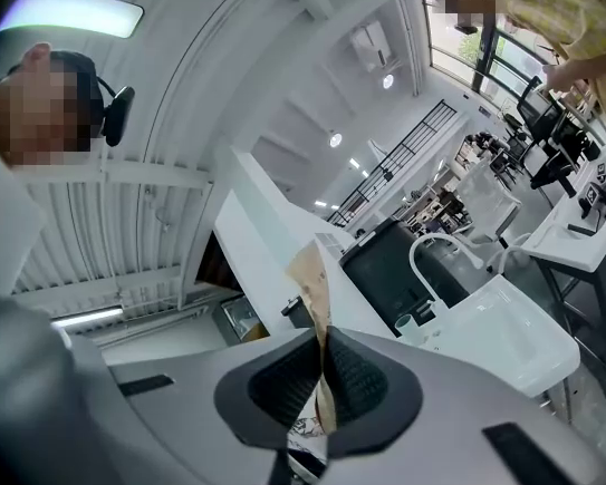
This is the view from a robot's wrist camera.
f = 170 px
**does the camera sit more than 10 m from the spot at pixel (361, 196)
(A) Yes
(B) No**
B

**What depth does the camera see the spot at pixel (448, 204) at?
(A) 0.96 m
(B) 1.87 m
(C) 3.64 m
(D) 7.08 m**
C

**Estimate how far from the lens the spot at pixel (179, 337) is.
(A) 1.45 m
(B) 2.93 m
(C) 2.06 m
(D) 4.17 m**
B

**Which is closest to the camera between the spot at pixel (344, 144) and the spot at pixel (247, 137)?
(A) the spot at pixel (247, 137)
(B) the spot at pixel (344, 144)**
A

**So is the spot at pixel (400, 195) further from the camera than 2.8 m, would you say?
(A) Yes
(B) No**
A

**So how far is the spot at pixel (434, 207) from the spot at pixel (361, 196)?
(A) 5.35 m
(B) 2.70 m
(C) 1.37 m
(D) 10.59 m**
B

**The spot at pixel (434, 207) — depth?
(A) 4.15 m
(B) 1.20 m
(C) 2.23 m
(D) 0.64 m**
A

